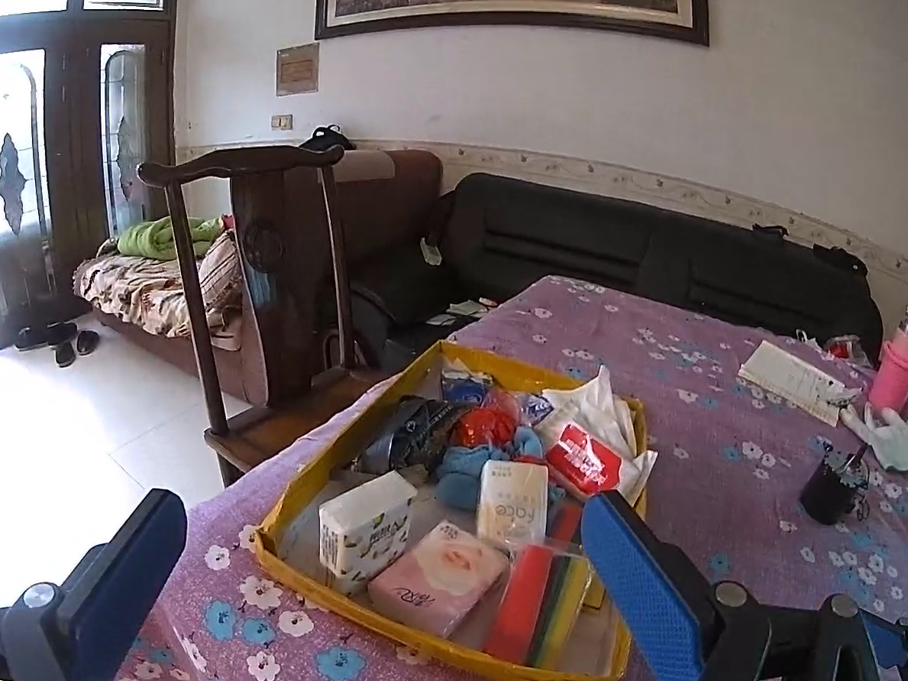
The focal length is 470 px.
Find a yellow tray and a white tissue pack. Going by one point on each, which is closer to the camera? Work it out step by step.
Yellow tray: pixel (281, 514), depth ~ 27.8 cm
White tissue pack: pixel (365, 530), depth ~ 23.3 cm
Depths: 23.3 < 27.8
Closer to the camera: white tissue pack
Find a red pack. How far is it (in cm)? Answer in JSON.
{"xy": [586, 457], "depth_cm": 34.3}
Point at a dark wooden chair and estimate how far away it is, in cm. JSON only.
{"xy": [266, 270], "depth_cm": 88.7}
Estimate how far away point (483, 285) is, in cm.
172.2
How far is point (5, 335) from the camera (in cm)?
219.0
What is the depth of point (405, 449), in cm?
34.8
